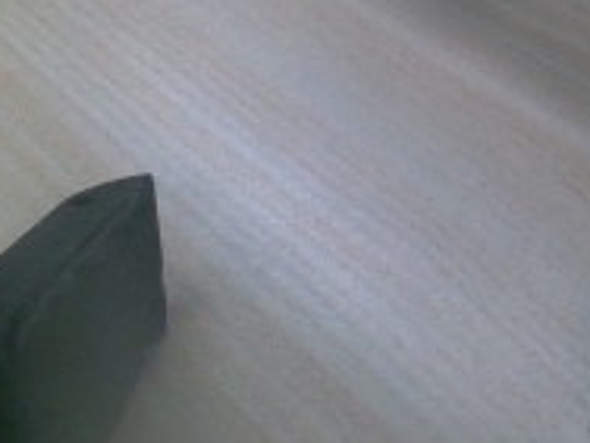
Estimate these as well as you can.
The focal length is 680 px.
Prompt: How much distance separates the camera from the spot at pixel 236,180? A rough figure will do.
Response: Estimated at 0.11m.

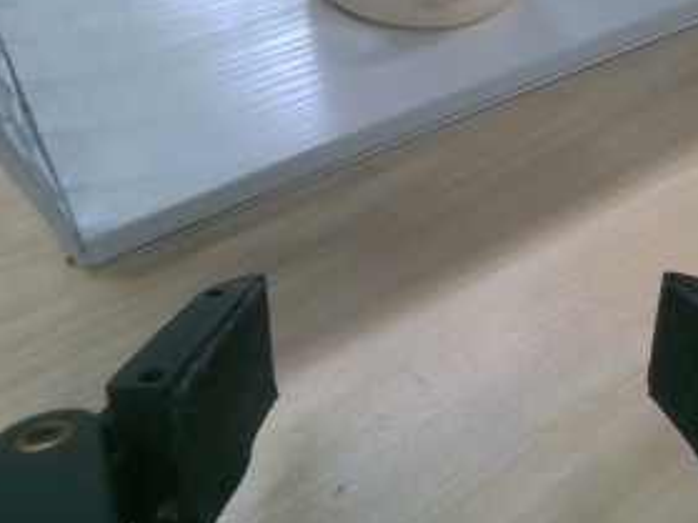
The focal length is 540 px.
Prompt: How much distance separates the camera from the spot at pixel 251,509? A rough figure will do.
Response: Estimated at 0.12m.

